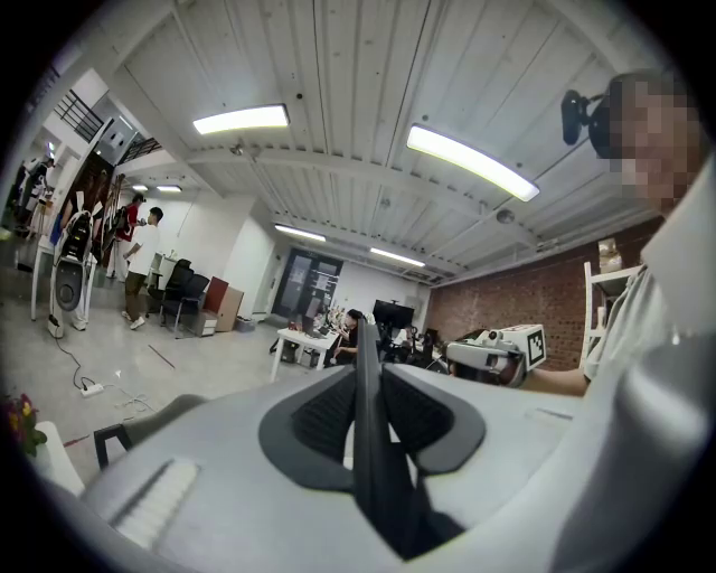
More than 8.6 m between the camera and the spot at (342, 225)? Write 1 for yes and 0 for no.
0
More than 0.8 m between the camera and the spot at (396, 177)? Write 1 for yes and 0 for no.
1
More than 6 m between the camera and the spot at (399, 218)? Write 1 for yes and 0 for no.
0
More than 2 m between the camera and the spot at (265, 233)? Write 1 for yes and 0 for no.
1
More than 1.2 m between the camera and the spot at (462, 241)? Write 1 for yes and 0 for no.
1
